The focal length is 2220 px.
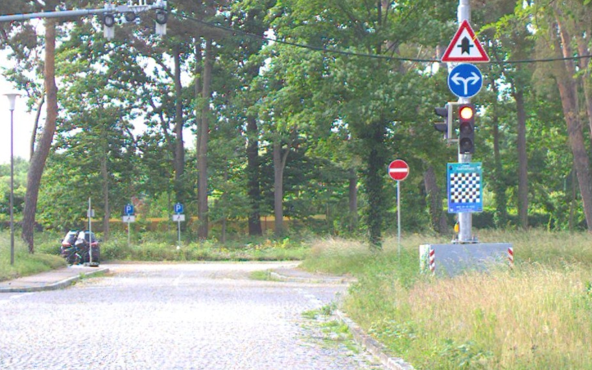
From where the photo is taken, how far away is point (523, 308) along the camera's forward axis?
75.0 feet

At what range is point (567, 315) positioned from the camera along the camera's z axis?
22.5 m

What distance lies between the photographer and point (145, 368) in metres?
22.9

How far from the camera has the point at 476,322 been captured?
23.0 metres

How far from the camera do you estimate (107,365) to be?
23.4m

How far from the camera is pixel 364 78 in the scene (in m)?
65.7

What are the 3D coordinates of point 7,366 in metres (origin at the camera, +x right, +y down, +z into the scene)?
(-3.12, 1.95, 23.90)

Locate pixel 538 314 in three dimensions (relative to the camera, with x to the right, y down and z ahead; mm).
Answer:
(2424, 1291, 22309)

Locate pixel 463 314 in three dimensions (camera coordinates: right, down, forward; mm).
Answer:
(1779, 1371, 23721)

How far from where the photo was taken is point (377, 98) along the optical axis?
219 ft

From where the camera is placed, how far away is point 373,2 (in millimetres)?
68718

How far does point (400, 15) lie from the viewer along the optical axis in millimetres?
69243
